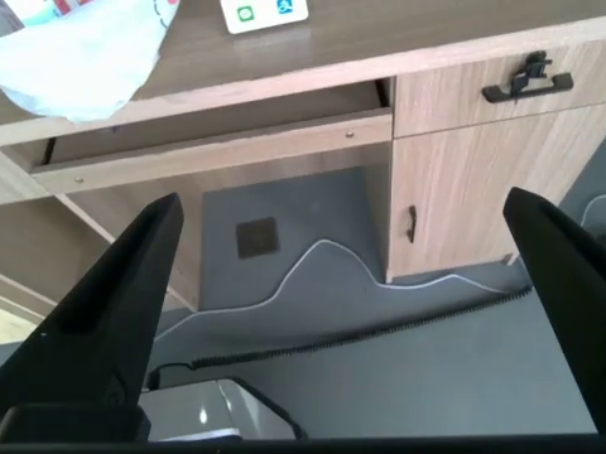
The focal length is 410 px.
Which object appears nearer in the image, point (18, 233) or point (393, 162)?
point (393, 162)

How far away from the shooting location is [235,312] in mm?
1066

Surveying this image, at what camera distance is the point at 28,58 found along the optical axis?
37.9 centimetres

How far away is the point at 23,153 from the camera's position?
0.539m

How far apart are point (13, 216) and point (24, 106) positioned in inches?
21.10

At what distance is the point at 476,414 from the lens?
2.820ft

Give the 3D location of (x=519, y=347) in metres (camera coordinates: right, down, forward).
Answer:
(0.494, 0.276, 0.918)

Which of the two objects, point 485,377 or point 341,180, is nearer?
point 485,377

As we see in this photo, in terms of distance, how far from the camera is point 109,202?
2.430 ft

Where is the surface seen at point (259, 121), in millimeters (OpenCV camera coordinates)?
(-58, -139, 537)

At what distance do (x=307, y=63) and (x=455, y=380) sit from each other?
0.776 meters

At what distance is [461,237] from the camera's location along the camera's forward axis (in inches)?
32.40

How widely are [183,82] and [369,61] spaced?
20.4cm

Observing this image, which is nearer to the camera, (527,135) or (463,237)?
(527,135)

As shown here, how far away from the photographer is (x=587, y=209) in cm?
107.5

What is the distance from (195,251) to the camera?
1127 millimetres

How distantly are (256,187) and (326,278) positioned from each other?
381 mm

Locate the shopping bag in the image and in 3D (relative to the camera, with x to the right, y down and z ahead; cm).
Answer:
(57, 51), at (-23.2, -16.6, 38.2)

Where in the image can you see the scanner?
(264,13)
